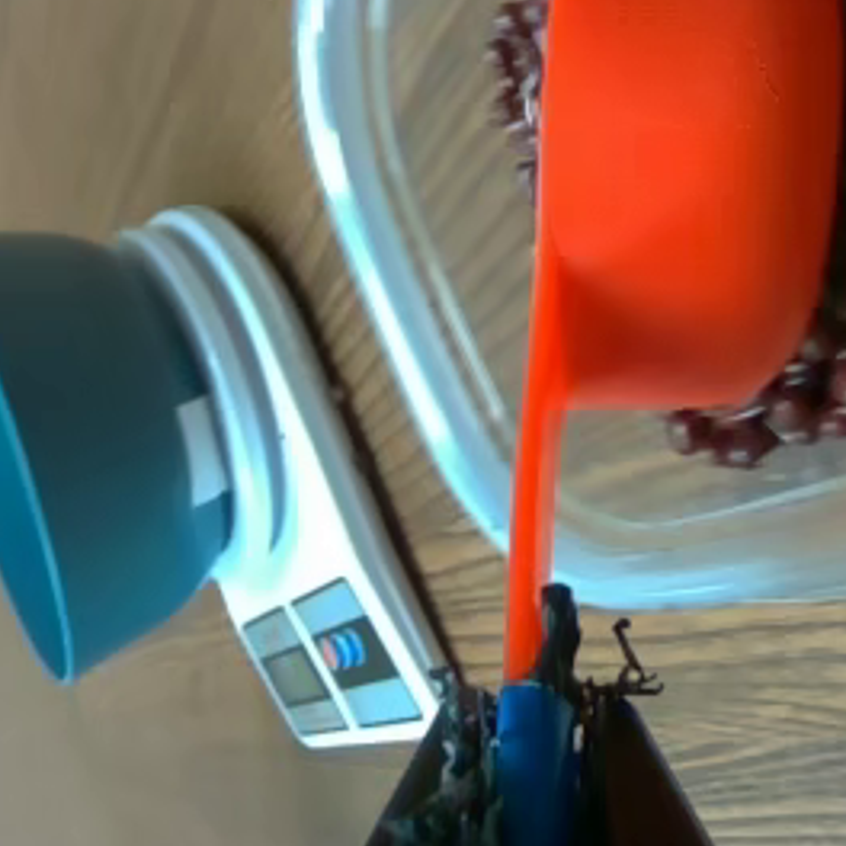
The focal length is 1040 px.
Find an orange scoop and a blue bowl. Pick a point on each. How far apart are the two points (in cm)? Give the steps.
Orange scoop: pixel (690, 132), depth ≈ 10.2 cm
Blue bowl: pixel (62, 373), depth ≈ 31.4 cm
Gap across the image ≈ 16.8 cm
Depth gap = 31.4 - 10.2 = 21.2 cm
Total distance = √(gap across the image² + depth gap²) = √(16.8² + 21.2²) = 27.0 cm
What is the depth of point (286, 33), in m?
0.332
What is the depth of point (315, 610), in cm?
38.2
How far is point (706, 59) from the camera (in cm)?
10.3
